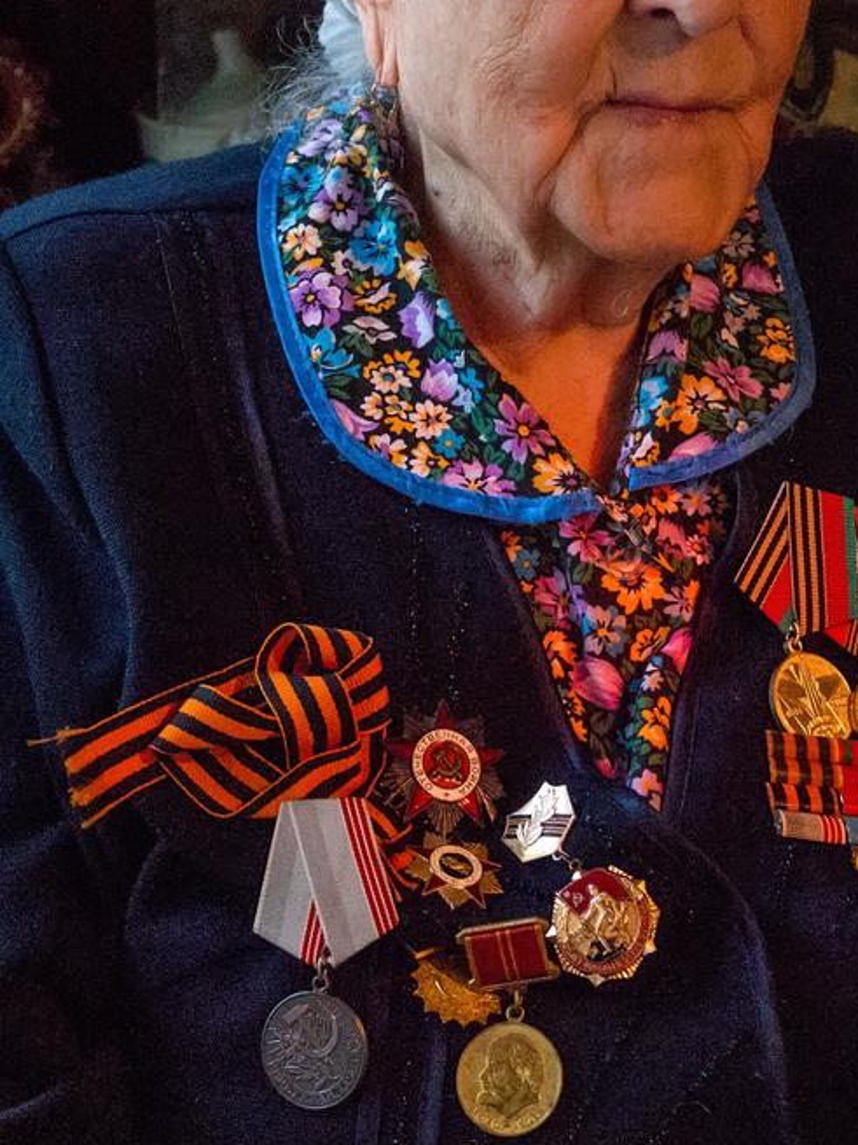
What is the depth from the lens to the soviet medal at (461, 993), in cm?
55.8
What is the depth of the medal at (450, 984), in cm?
55.8
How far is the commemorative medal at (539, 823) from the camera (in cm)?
56.8
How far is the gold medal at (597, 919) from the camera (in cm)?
55.0
